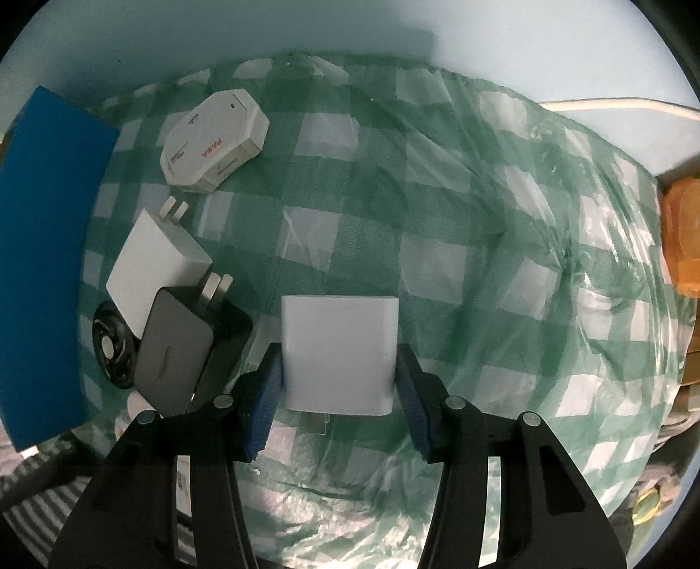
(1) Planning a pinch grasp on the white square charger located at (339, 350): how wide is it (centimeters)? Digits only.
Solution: 4.5
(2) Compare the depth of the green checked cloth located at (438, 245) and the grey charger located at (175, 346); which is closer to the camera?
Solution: grey charger
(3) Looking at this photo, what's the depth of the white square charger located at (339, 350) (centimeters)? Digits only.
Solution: 10.3
